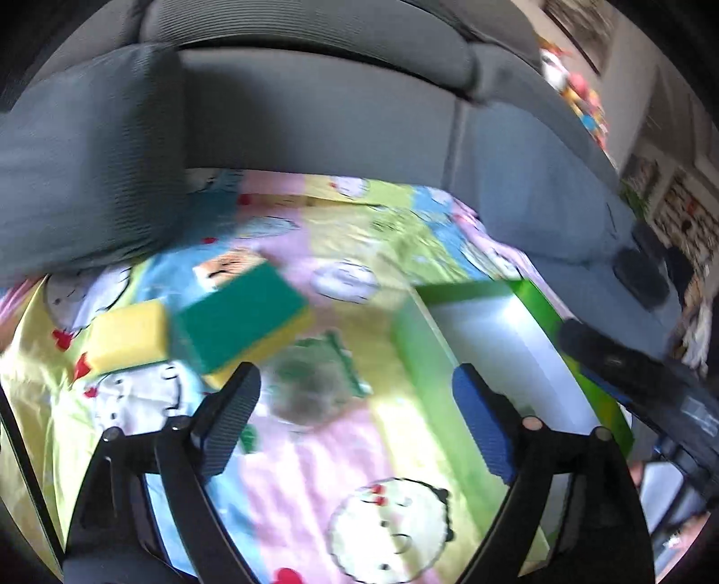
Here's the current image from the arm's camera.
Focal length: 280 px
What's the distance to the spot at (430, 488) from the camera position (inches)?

I'd estimate 7.0 in.

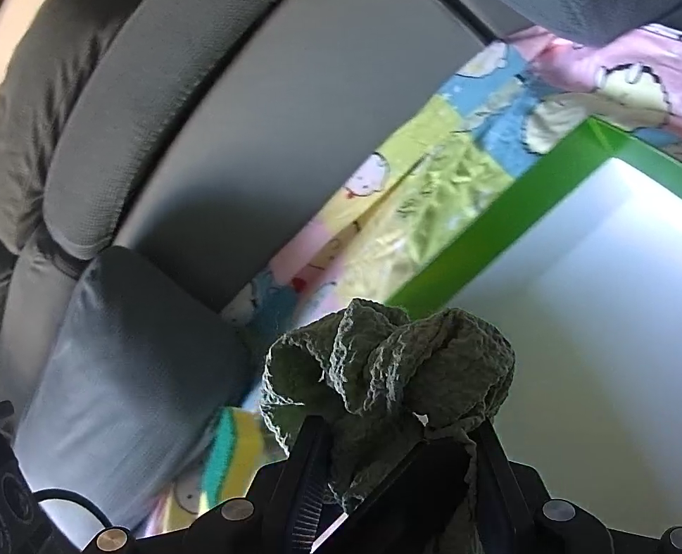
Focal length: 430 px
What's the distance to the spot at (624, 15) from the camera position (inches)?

I'd estimate 12.3 in.

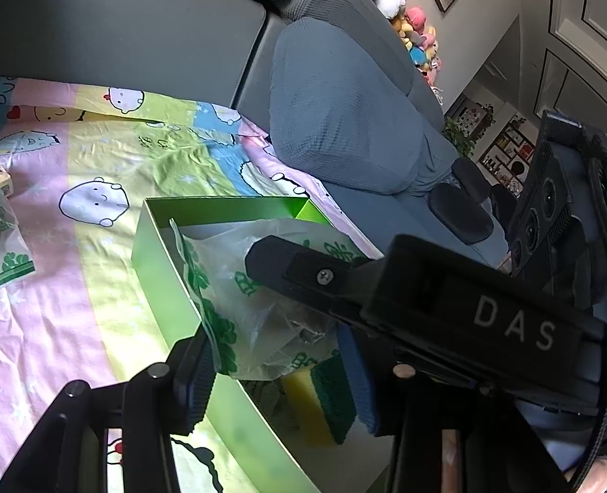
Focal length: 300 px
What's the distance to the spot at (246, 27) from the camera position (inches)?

I'd estimate 19.8 in.

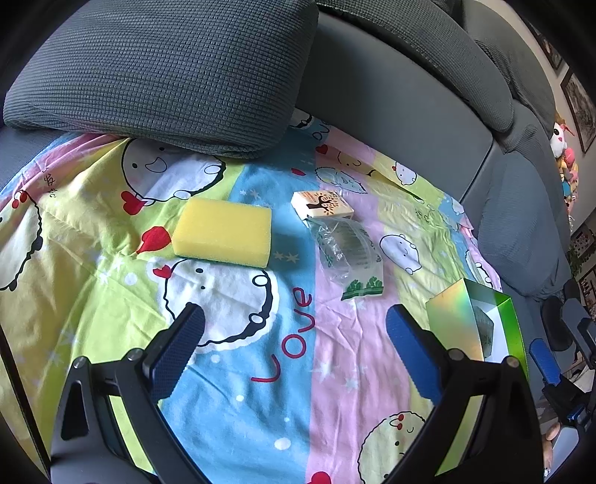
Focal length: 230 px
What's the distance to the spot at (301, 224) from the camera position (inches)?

I'd estimate 11.6 in.

